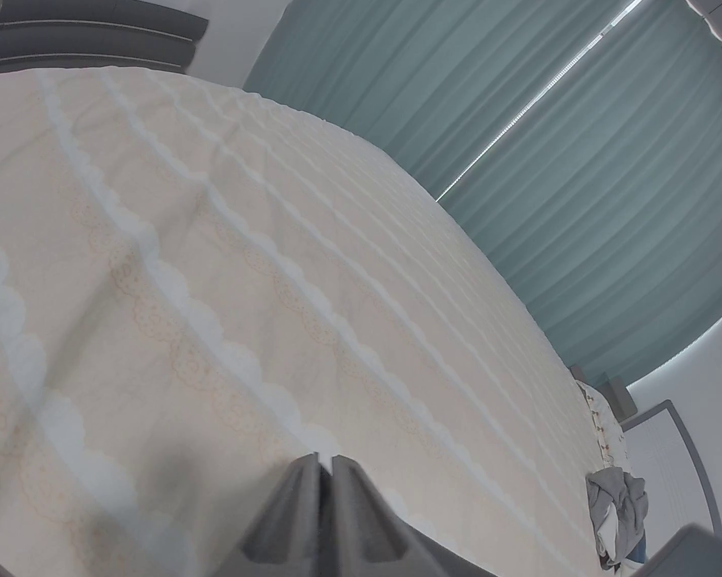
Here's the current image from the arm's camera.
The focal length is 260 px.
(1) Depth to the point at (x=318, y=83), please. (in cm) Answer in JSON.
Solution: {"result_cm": 150}
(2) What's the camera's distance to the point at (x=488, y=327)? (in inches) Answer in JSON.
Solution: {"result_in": 18}
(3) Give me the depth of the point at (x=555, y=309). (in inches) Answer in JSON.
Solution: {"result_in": 55}
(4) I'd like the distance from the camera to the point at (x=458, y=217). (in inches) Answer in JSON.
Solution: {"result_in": 58}
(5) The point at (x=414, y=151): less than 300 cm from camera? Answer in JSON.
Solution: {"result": true}
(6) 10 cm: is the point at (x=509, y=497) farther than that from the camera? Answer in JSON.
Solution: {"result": true}
